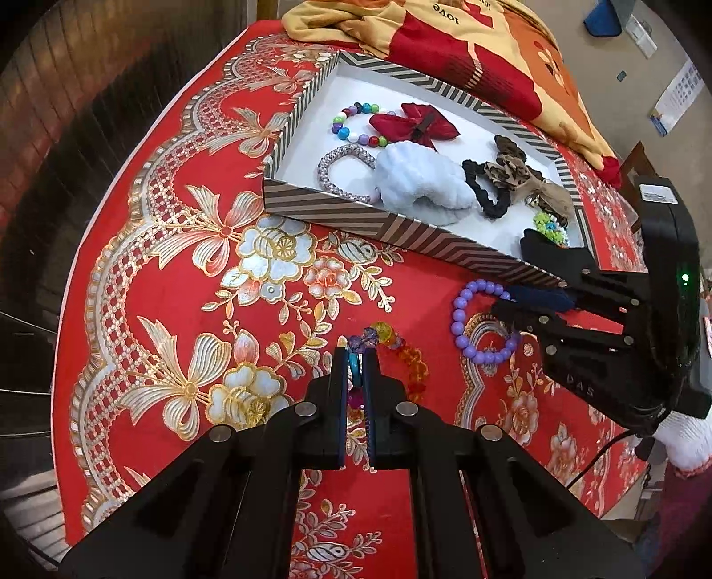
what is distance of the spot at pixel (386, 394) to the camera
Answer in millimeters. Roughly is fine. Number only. 86
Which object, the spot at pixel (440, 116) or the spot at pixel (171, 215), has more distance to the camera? spot at pixel (440, 116)
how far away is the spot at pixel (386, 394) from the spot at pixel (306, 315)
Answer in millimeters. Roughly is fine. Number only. 89
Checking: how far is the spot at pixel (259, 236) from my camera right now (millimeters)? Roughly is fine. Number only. 172
